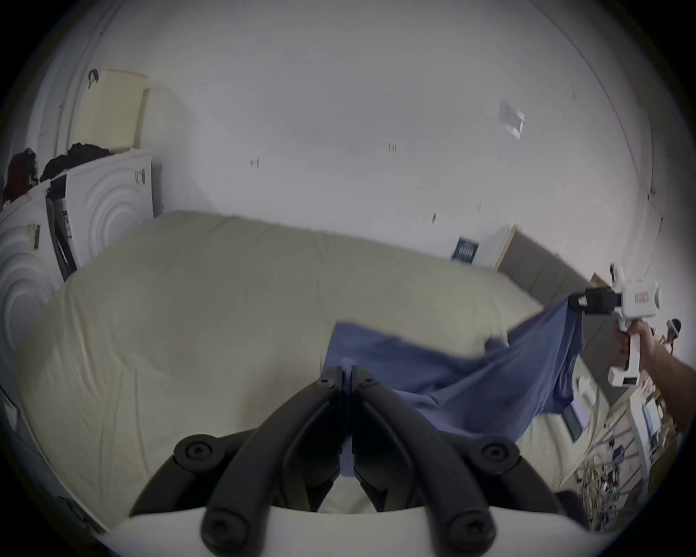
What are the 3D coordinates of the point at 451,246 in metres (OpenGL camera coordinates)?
(0.629, 0.202, -1.150)

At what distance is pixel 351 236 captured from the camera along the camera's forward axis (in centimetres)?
108.4

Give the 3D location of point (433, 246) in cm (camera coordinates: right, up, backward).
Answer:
(50.6, 19.6, -114.4)

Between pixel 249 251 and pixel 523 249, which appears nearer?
pixel 249 251

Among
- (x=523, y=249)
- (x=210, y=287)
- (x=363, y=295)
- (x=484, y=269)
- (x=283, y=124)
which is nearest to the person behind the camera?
(x=210, y=287)

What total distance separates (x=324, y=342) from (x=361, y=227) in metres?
0.784

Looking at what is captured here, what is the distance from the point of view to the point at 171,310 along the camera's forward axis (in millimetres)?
339

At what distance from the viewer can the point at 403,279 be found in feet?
2.422

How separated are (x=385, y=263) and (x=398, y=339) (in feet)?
1.414

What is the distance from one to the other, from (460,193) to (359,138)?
2.053ft

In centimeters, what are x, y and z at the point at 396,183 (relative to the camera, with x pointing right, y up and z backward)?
(24.1, 48.6, -95.1)

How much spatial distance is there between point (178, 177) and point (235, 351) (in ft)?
3.736

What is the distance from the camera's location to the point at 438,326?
0.536m

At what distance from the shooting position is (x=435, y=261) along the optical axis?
1018 millimetres

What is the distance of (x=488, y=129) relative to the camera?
0.773 meters

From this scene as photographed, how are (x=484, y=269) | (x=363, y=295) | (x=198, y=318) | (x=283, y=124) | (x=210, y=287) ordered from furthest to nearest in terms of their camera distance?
1. (x=484, y=269)
2. (x=283, y=124)
3. (x=363, y=295)
4. (x=210, y=287)
5. (x=198, y=318)

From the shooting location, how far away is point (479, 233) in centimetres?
111.3

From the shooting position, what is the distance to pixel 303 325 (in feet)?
1.399

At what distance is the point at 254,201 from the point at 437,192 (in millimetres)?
963

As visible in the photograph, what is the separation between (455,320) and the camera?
1.906ft

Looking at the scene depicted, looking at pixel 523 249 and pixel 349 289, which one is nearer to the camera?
pixel 349 289

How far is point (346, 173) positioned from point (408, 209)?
37.5 cm
